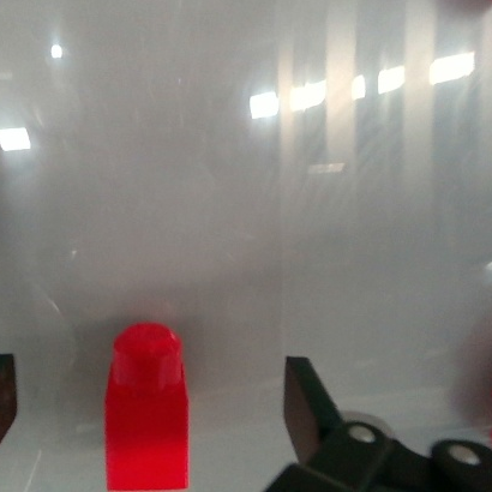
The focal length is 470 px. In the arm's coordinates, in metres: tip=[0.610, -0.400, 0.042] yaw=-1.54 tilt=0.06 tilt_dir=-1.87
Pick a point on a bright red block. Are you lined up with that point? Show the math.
Bright red block: pixel (147, 406)
Where the gripper would land: (149, 374)
Error right in the picture ≈ -0.001 m
Error up in the picture ≈ -0.010 m
Picture right, in the arm's axes = (cos(yaw), sin(yaw)) = (cos(-1.54), sin(-1.54)) = (0.031, -1.000)
Picture up, in the arm's axes = (-sin(yaw), cos(yaw)) = (1.000, 0.031)
Move = error right × picture right + error up × picture up = -0.001 × (0.031, -1.000) + (-0.010) × (1.000, 0.031) = (-0.010, 0.001) m
Goal = tip + move = (0.610, -0.400) + (-0.010, 0.001) = (0.600, -0.399) m
Distance to move = √((-0.010)² + 0.001²) = 0.010 m
Lined up (within 0.02 m)? 0.010 < 0.02, so yes
